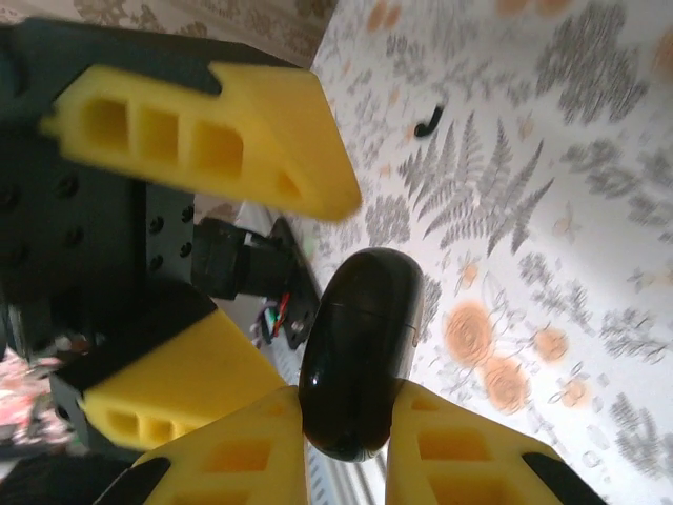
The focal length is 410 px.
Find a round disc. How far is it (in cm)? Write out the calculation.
Position in the image: (361, 347)
Edges: (328, 456), (390, 248)
Apparent span = sqrt((390 - 328)^2 + (456 - 248)^2) = 217 px
Real span ≈ 4.5 cm
Depth = focal length * real span / apparent span = 410 * 4.5 / 217 = 8.5 cm
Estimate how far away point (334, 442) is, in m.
0.080
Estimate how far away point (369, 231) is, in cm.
39.9
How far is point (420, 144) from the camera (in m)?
0.359
